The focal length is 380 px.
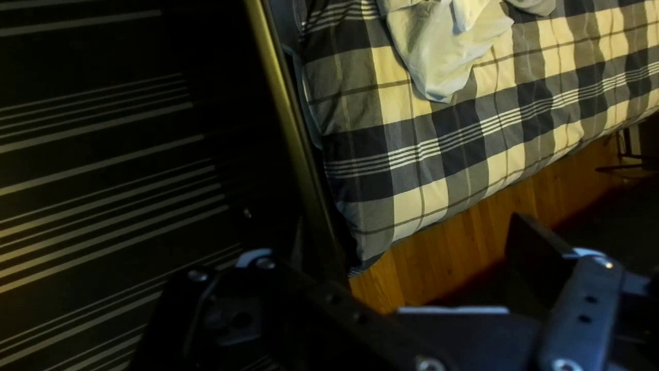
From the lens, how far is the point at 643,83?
131.5 centimetres

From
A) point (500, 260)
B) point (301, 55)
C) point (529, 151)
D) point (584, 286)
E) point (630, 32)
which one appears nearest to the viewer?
point (584, 286)

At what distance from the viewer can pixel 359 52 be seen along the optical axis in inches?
30.26

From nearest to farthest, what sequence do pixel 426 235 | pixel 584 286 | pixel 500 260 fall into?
pixel 584 286
pixel 426 235
pixel 500 260

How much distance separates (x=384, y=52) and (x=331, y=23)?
4.83 inches

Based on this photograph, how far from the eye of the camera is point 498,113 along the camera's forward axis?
98.4cm

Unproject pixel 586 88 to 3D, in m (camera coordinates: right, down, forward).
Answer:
(0.787, -0.303, 1.170)

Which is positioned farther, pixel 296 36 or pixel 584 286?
pixel 296 36

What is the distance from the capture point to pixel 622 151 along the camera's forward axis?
2442mm

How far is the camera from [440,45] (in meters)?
0.82

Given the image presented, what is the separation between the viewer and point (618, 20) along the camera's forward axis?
122.7cm

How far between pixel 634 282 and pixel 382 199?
2.376ft

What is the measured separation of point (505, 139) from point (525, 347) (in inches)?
40.23

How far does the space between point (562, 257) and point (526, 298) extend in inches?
64.80

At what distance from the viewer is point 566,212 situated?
229.2 cm

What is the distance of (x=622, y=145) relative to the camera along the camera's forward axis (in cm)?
242.2

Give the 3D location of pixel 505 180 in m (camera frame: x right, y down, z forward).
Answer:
(0.482, -0.017, 1.049)

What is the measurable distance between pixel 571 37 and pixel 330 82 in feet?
2.71

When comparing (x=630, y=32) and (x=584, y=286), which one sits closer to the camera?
(x=584, y=286)

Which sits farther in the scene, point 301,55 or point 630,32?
point 630,32

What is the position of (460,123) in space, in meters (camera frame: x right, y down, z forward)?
(0.313, -0.154, 0.918)

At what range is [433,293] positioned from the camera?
182.7 cm

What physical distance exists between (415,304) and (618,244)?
107.7 centimetres
